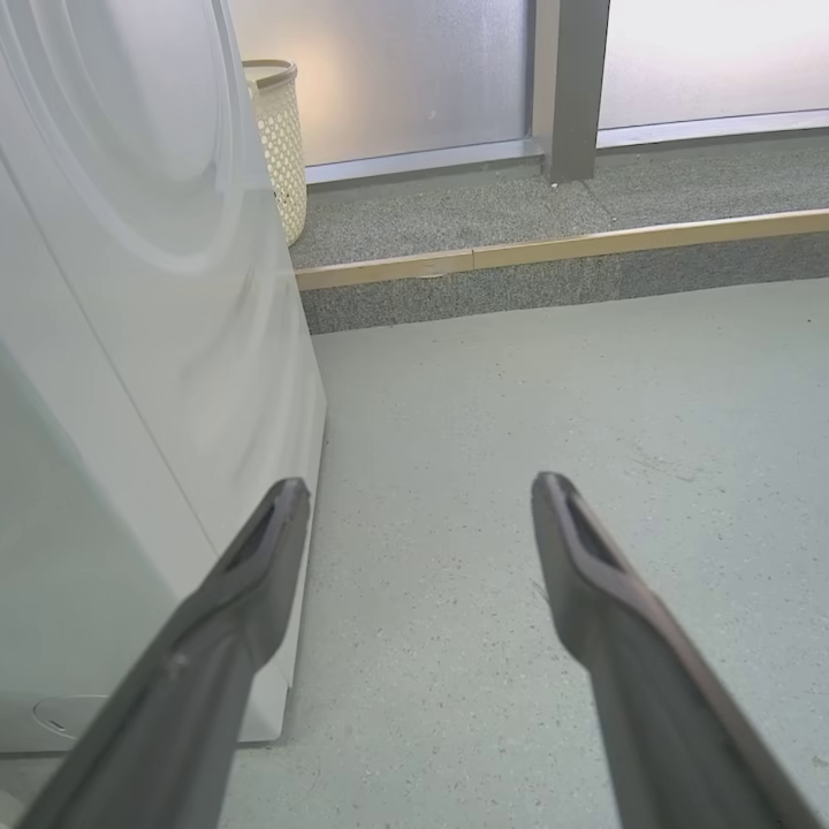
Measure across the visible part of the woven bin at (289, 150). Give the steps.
Real span ≈ 24.1 cm
Opposite edges: (268, 60), (305, 214)
Apparent span = √((305 - 268)² + (214 - 60)²) = 158 px
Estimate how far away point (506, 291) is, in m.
0.975
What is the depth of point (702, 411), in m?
0.762
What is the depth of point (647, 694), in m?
0.068
